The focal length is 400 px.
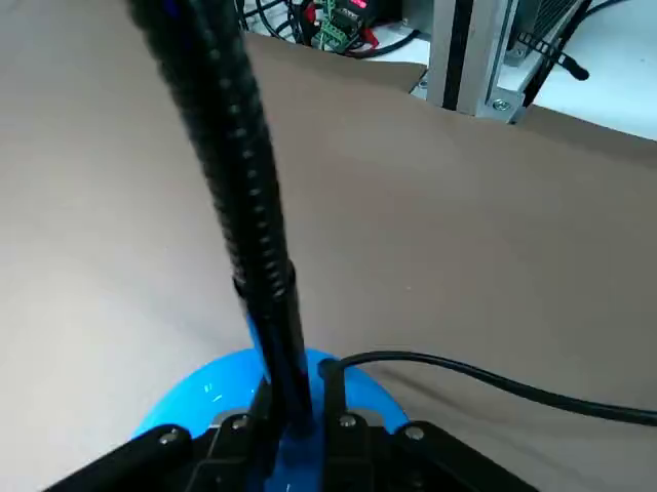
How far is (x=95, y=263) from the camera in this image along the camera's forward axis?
0.26m

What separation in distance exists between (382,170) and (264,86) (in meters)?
0.15

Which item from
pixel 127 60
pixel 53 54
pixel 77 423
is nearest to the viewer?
pixel 77 423

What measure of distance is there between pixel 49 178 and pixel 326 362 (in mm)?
279

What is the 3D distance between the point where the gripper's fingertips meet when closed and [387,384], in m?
0.06

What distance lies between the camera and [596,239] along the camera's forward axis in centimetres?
22.4

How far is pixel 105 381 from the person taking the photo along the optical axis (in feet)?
0.70

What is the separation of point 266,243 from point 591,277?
0.21 meters

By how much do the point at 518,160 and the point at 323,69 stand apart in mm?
185

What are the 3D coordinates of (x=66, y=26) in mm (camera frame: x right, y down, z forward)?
(-309, -260, 463)

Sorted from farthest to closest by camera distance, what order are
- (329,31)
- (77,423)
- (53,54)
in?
1. (53,54)
2. (329,31)
3. (77,423)

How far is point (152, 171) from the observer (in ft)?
0.99

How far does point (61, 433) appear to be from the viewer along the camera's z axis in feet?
0.66

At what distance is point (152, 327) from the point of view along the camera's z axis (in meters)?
0.23

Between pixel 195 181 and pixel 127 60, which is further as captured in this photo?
pixel 127 60

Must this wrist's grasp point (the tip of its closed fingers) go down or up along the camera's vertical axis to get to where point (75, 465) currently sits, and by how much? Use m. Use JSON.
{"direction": "down", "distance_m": 0.051}

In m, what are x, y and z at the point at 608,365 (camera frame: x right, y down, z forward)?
(0.132, 0.056, 0.187)

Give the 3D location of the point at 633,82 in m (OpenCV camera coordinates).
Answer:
(0.235, -0.128, 0.305)

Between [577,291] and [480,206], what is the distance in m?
0.07

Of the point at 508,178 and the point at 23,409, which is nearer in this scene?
the point at 23,409

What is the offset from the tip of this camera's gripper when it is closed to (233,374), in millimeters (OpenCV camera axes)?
(-33, 0, 15)

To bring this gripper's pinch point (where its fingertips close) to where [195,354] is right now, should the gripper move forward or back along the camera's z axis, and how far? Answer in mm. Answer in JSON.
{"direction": "forward", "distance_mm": 60}

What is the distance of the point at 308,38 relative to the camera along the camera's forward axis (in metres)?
0.39

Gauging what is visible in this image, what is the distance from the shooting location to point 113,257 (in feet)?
0.85

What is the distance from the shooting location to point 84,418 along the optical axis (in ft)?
0.67

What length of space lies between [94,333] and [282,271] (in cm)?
21.1

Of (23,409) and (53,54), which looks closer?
(23,409)
